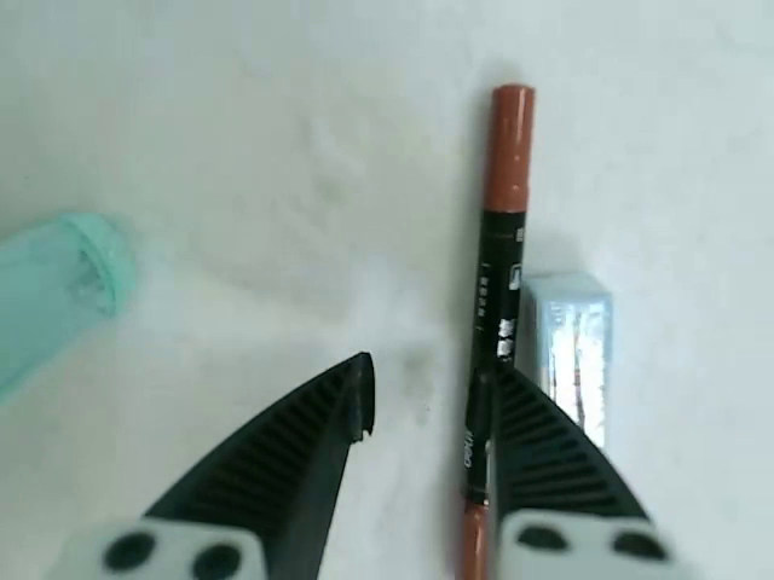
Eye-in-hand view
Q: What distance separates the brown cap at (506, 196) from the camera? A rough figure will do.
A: approximately 12 cm
